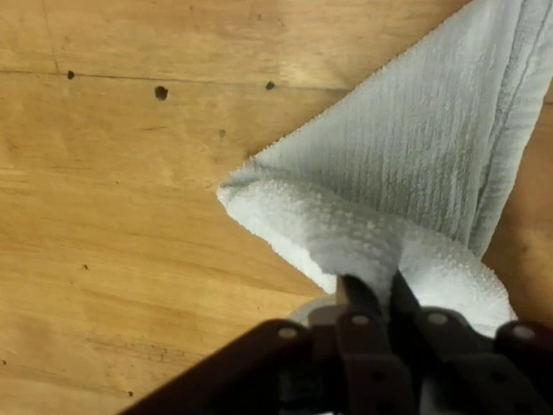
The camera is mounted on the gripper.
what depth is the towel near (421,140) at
29.5 cm
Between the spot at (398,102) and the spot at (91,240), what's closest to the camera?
the spot at (398,102)
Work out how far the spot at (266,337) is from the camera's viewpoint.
11.7 cm
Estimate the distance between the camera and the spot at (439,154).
29.6 cm
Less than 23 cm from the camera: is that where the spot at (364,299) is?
yes
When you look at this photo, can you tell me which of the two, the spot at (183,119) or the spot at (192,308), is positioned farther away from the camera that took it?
the spot at (192,308)
